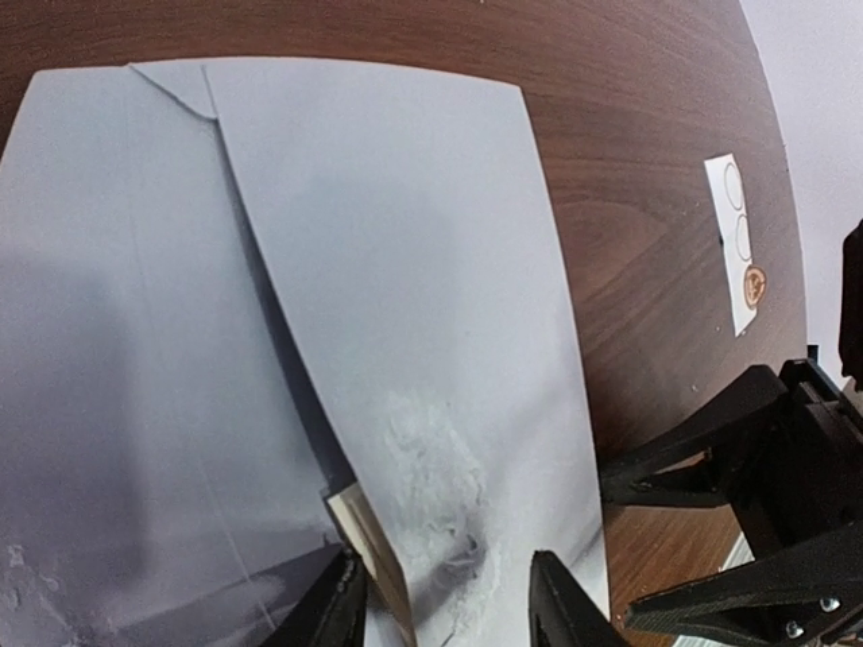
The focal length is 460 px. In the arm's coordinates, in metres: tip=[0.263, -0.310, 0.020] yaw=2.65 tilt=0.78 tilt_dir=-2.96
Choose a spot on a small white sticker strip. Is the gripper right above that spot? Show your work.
Small white sticker strip: at (723, 174)
Spot straight below the gripper: (428, 561)
Offset right in the picture ≈ 0.233 m
Offset up in the picture ≈ 0.166 m
Picture right, in the arm's axes = (cos(yaw), sin(yaw)) = (cos(2.65), sin(2.65)) = (-0.882, 0.472)
Picture up, in the arm's axes = (-sin(yaw), cos(yaw)) = (-0.472, -0.882)
Move = offset right × picture right + offset up × picture up = 0.233 × (-0.882, 0.472) + 0.166 × (-0.472, -0.882) = (-0.284, -0.036) m
Goal = tip + move = (0.263, -0.310) + (-0.284, -0.036) = (-0.021, -0.346) m
Distance to move = √((-0.284)² + (-0.036)²) = 0.286 m
Lined up (within 0.02 m)? 0.286 ≥ 0.02, so no
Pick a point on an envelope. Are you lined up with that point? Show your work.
Envelope: at (166, 519)
Spot straight below the gripper: (428, 561)
Offset right in the picture ≈ -0.057 m
Offset up in the picture ≈ 0.017 m
Picture right, in the arm's axes = (cos(yaw), sin(yaw)) = (cos(2.65), sin(2.65)) = (-0.882, 0.472)
Picture up, in the arm's axes = (-sin(yaw), cos(yaw)) = (-0.472, -0.882)
Move = offset right × picture right + offset up × picture up = -0.057 × (-0.882, 0.472) + 0.017 × (-0.472, -0.882) = (0.042, -0.042) m
Goal = tip + move = (0.263, -0.310) + (0.042, -0.042) = (0.305, -0.352) m
Distance to move = √(0.042² + (-0.042)²) = 0.059 m
Lined up (within 0.02 m)? 0.059 ≥ 0.02, so no
